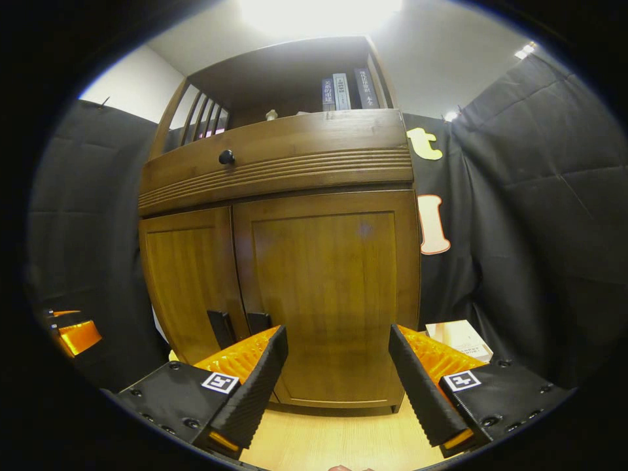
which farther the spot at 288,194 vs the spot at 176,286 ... spot at 176,286
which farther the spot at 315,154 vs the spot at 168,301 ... spot at 168,301
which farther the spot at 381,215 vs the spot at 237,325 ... spot at 237,325
